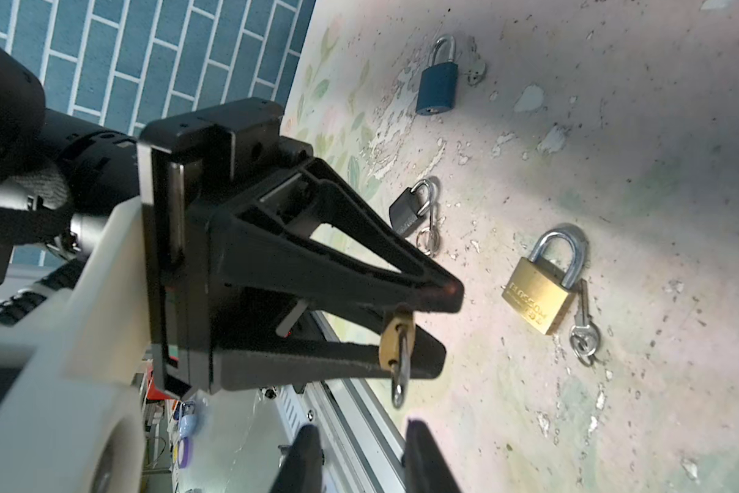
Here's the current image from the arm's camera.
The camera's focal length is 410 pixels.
Suppose the silver key at pixel (585, 333) gets towed away from the blue padlock at pixel (438, 80). Which side of the silver key at pixel (585, 333) is at the back, right or left? -> Left
To make the small black padlock at pixel (409, 210)'s bounding box enclose the brass padlock at pixel (539, 289) as well, do you extend it on the left or right side? -> Right
From the camera's view, the small black padlock at pixel (409, 210) is on which side of the silver key at pixel (585, 333): right or left? -> Left
Sweeping a ruler's edge top-to-bottom across the picture, which object does it meet first, the blue padlock at pixel (438, 80) or the silver key at pixel (585, 333)? -> The blue padlock
For a time-of-flight sensor at the lens, would the small black padlock at pixel (409, 210) or the brass padlock at pixel (539, 289) return its echo later? Answer the brass padlock at pixel (539, 289) or the small black padlock at pixel (409, 210). -> The small black padlock
Suppose you list the objects from nearest to farthest relative to the camera. Is the silver key at pixel (585, 333) listed later than the blue padlock at pixel (438, 80)? -> No
